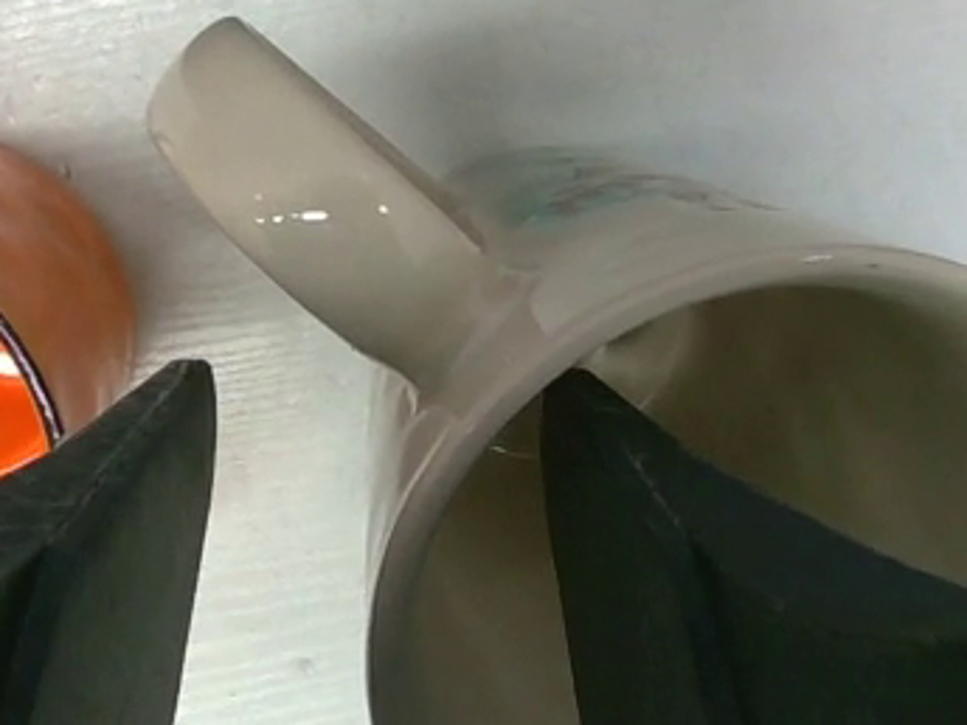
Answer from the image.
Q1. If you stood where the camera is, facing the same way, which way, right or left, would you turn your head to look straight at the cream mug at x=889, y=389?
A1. Right

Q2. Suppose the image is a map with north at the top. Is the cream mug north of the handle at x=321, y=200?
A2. No

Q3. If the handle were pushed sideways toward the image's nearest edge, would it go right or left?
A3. Left

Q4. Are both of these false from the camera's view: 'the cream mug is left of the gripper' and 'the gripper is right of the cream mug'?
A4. Yes

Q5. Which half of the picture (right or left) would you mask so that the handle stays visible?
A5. Right

